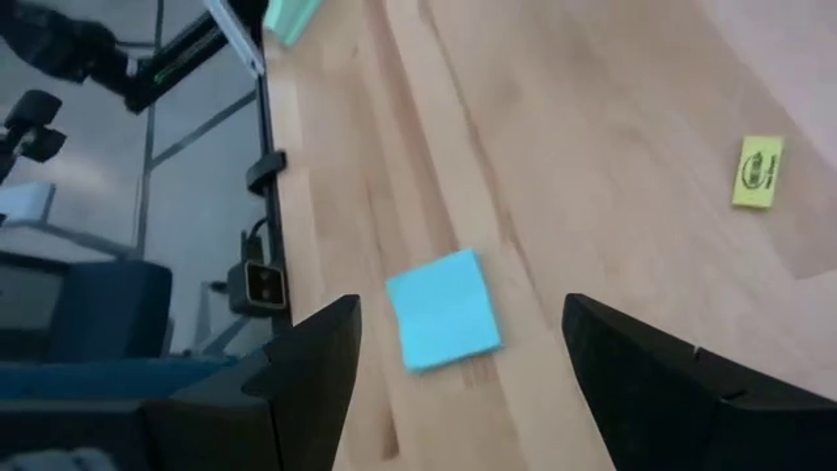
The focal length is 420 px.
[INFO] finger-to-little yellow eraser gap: 11 inches.
